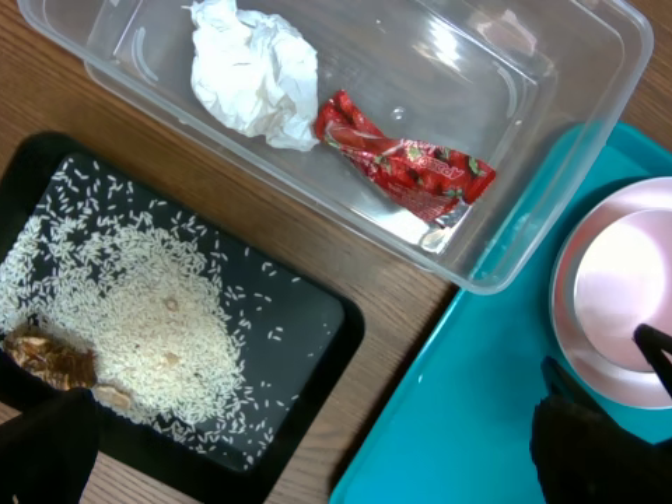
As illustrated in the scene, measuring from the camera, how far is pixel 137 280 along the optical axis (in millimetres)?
343

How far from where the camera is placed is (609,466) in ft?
0.241

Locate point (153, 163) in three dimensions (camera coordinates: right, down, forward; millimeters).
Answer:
(-139, -68, 340)

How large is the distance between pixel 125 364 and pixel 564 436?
1.109ft

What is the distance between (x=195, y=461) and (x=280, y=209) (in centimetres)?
21.5

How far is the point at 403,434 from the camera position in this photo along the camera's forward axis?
377 mm

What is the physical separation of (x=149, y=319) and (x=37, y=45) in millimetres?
219

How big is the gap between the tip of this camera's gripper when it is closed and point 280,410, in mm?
290

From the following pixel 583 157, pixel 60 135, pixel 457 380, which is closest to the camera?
pixel 583 157

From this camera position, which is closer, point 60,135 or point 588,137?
point 588,137

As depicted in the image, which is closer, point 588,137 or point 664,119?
point 588,137

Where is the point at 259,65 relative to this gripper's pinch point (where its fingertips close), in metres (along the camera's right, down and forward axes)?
(-0.047, -0.160, 0.209)

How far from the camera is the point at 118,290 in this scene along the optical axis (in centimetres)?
34.3

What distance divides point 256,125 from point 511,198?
0.671 ft

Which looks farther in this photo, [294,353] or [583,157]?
[294,353]

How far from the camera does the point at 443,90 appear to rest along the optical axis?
0.355 m

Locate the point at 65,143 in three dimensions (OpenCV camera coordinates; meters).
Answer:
(-0.202, -0.081, 0.329)

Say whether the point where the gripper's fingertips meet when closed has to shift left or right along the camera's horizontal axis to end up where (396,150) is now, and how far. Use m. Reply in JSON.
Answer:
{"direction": "right", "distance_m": 0.047}

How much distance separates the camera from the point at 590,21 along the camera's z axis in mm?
274

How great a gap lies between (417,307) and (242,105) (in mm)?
204

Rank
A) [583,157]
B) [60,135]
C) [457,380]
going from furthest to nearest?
[457,380], [60,135], [583,157]

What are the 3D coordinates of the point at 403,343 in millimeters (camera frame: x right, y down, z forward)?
(55, 75, 374)

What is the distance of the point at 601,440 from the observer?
7.6 centimetres

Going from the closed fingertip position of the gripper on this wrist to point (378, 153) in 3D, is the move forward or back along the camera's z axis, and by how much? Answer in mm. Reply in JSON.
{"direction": "forward", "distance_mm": 225}

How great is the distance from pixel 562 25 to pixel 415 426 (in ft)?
1.019

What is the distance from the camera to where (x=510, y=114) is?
0.362m

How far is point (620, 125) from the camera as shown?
14.14 inches
